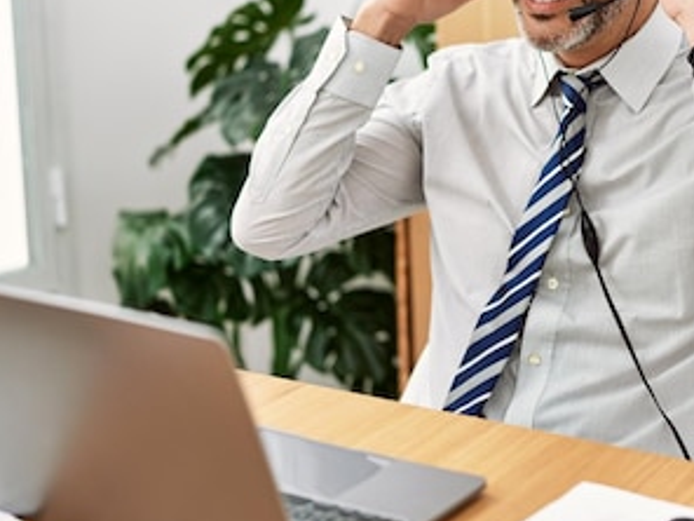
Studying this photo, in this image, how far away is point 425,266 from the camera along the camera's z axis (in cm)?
259

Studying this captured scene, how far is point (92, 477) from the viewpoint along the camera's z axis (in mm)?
1059

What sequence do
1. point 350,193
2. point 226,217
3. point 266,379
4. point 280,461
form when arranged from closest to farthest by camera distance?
1. point 280,461
2. point 266,379
3. point 350,193
4. point 226,217

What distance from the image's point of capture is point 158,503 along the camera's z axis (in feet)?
3.36

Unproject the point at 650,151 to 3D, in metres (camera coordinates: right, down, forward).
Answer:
(0.36, -0.13, 1.62)

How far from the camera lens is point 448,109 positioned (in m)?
1.77

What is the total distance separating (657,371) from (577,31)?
417 millimetres

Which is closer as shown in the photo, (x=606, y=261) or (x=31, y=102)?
(x=606, y=261)

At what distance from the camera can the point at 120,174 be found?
3.22m

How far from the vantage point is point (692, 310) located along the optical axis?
1.58 meters

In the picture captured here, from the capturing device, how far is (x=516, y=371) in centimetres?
164

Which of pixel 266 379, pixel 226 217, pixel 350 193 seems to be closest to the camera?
pixel 266 379

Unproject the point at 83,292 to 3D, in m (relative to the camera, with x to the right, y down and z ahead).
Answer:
(-0.59, 0.07, 3.18)

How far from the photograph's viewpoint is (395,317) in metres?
2.86

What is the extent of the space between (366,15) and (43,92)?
151cm

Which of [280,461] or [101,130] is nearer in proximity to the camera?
[280,461]

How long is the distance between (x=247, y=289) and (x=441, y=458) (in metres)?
1.97

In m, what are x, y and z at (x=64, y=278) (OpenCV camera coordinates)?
(-0.62, 0.04, 3.12)

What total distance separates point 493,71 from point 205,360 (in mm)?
987

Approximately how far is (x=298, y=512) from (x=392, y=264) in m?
1.70

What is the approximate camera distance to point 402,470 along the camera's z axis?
1196 millimetres

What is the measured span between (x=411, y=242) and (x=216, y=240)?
40cm

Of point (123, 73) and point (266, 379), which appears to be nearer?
point (266, 379)
